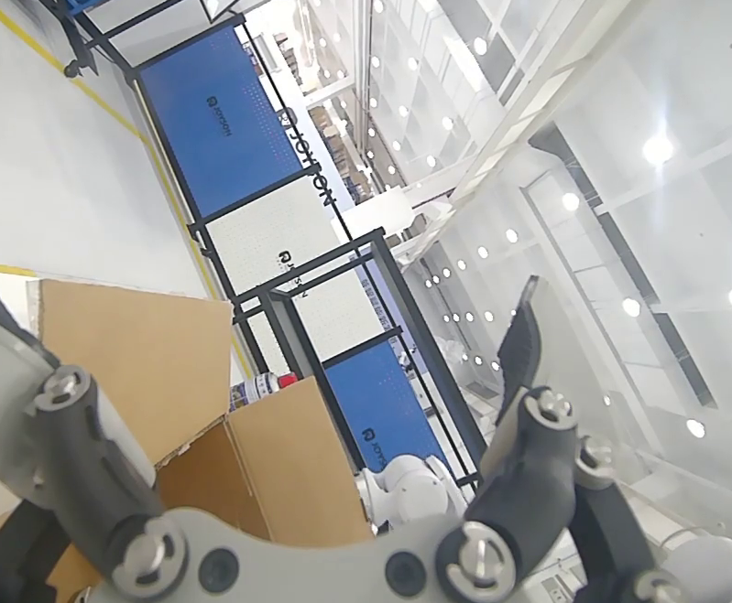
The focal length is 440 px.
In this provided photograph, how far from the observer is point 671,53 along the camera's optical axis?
476.7 cm

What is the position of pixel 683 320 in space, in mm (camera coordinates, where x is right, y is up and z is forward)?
(3911, -230, 5766)

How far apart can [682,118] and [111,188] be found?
5797 mm

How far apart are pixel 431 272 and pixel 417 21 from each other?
3.846 meters

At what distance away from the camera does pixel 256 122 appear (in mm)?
3363

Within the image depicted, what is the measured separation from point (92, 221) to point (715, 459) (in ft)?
24.927

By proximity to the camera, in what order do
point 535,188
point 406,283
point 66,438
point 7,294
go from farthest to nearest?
1. point 535,188
2. point 406,283
3. point 7,294
4. point 66,438

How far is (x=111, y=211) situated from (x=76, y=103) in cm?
74.1

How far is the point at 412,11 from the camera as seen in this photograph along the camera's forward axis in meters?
5.790

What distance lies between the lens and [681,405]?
6186 mm

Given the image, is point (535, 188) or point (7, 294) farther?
point (535, 188)

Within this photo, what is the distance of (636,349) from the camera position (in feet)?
21.530

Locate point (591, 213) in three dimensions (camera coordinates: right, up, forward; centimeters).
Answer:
(309.3, 121.4, 626.8)

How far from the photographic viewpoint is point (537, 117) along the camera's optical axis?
6.208 m

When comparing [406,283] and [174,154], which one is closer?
[406,283]

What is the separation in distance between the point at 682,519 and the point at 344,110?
7.224 m

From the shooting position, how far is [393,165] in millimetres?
7016

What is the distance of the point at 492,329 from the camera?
24.535ft

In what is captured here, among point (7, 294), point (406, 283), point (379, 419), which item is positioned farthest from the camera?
point (379, 419)

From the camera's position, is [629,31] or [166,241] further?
[629,31]

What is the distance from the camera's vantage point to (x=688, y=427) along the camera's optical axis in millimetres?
6373

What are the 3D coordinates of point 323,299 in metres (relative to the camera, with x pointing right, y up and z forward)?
(-0.316, 0.014, 3.291)

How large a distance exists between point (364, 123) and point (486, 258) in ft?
9.935
